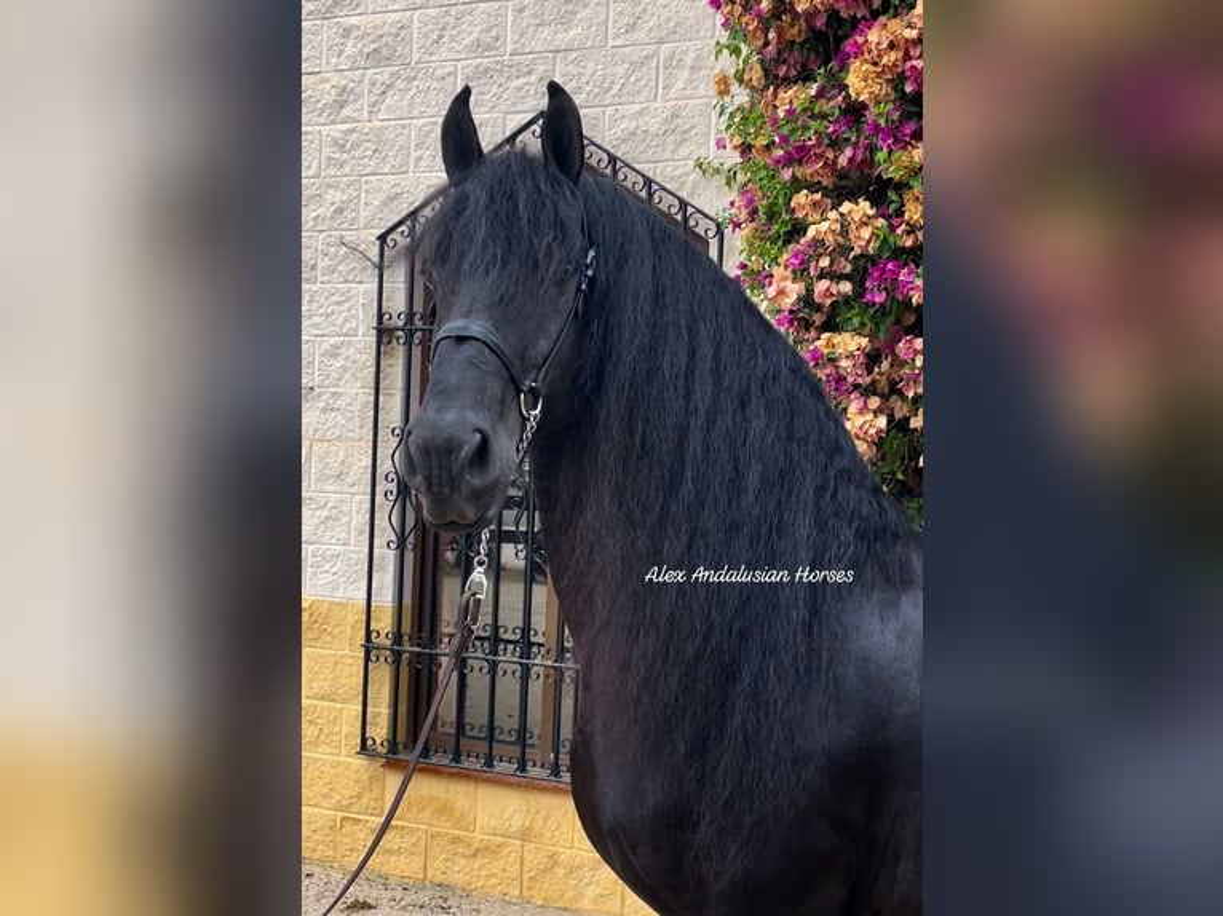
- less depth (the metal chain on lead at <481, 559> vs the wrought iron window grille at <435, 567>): the metal chain on lead
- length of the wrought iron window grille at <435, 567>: 1.4 m
